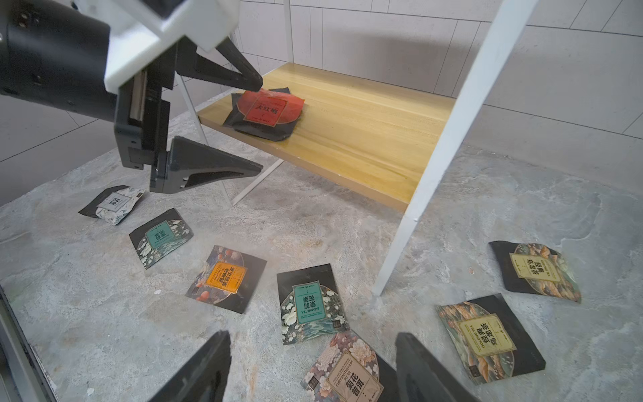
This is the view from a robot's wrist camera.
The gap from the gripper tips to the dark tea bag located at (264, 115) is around 24.6 centimetres.
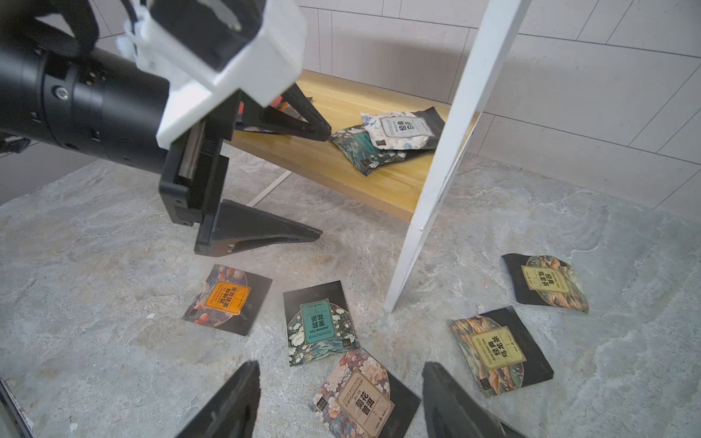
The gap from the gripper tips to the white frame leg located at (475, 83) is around 13.9 centimetres.
